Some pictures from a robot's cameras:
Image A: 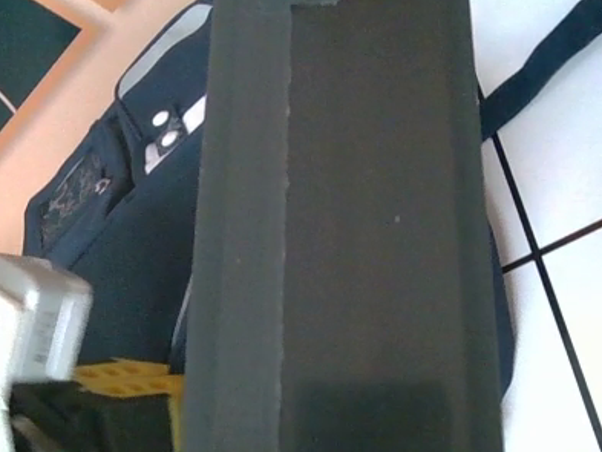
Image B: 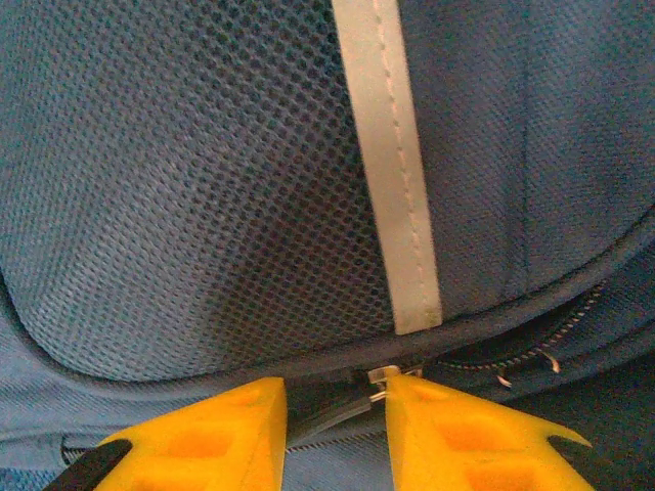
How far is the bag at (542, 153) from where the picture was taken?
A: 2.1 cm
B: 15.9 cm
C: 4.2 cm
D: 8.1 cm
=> D
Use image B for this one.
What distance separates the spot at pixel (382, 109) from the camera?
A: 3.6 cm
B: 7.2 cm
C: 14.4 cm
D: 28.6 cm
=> B
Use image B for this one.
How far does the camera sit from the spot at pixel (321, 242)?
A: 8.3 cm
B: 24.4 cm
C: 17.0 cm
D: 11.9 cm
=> A
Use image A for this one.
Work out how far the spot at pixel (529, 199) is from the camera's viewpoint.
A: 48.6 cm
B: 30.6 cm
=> B
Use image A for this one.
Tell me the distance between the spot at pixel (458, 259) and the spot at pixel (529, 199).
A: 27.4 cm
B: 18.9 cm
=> A
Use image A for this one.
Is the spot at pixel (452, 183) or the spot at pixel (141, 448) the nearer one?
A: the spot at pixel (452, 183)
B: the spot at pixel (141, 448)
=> A
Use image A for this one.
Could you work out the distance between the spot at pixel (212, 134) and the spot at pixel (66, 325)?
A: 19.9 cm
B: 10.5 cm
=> A
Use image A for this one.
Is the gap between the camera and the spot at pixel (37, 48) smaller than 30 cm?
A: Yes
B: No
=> B
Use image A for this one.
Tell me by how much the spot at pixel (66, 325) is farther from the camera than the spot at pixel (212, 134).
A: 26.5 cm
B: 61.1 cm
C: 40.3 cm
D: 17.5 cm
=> D
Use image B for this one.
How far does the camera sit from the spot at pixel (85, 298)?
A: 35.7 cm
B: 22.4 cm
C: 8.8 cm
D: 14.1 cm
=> C
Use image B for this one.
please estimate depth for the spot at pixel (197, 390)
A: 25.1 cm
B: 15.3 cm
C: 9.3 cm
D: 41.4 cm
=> C
